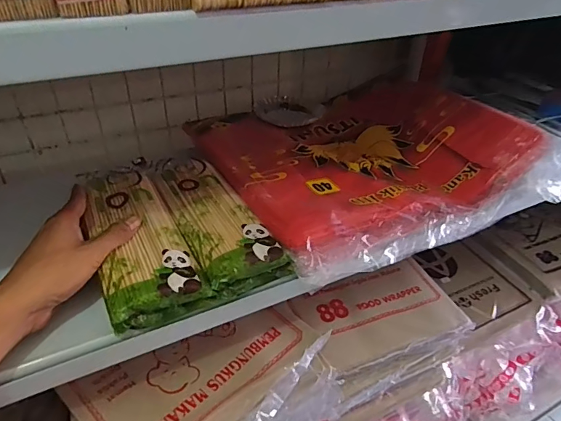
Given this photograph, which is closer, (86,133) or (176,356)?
(176,356)

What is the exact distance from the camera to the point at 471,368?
0.767m

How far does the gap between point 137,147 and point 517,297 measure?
29.82 inches

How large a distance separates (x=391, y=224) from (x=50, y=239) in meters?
0.336

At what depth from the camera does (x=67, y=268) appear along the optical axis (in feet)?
1.160

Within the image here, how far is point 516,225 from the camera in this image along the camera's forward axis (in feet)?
3.199

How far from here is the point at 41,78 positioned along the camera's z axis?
0.836 feet

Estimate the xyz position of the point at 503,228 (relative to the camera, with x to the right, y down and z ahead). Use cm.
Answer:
(51.5, 4.1, 96.5)

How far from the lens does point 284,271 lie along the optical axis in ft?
1.402

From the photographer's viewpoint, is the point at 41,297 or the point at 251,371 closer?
the point at 41,297

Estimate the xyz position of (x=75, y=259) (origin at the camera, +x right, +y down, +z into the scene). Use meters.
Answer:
(-0.178, 0.043, 0.362)

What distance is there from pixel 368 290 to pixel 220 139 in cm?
33.9

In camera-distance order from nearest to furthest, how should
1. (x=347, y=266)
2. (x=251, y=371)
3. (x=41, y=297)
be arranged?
(x=41, y=297), (x=347, y=266), (x=251, y=371)

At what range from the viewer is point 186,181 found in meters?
0.499

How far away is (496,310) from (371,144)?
16.98 inches

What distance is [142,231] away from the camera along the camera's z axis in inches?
16.58

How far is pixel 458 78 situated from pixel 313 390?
2.189 ft

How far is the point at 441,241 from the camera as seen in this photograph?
484mm

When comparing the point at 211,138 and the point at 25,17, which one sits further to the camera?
the point at 211,138

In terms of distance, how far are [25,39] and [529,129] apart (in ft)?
1.794

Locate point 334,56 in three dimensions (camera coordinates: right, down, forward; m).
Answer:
(0.098, -0.277, 0.752)

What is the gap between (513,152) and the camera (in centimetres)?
52.8

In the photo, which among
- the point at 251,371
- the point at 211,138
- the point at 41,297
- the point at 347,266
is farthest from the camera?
the point at 211,138
